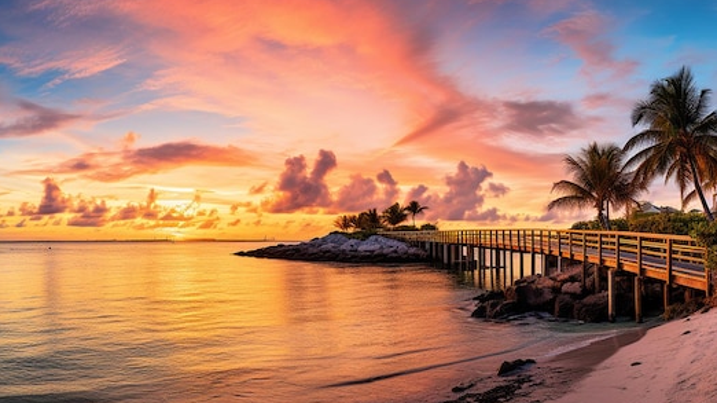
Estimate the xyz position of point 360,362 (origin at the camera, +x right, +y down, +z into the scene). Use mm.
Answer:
(54, 4044, 14206)

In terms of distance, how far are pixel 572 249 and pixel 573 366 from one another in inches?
552

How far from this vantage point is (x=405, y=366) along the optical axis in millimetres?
13481

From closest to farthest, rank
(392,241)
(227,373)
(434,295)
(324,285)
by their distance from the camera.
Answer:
(227,373) < (434,295) < (324,285) < (392,241)

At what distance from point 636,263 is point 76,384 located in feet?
52.0

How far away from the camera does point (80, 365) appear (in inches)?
606

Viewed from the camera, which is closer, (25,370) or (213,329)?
(25,370)

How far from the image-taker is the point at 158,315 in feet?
83.8

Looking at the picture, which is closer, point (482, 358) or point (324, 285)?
point (482, 358)

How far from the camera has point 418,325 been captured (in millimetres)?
19949

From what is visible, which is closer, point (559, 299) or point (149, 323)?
point (559, 299)

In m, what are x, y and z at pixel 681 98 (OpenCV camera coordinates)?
(15.83, -5.04, 27.24)

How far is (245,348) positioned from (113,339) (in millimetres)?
5559

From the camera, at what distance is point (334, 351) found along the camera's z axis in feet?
52.0

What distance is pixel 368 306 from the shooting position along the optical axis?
2612cm

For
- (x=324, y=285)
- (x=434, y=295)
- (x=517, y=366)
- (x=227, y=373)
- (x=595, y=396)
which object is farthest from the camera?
(x=324, y=285)

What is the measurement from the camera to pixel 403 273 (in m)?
47.4

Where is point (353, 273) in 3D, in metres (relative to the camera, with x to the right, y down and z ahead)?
(-0.41, 6.23, 49.25)

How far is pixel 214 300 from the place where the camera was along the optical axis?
102ft

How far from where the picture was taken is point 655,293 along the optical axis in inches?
702

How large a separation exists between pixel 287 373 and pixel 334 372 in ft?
3.66

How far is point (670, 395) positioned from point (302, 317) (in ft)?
58.2

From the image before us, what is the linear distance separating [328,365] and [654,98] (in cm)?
2323
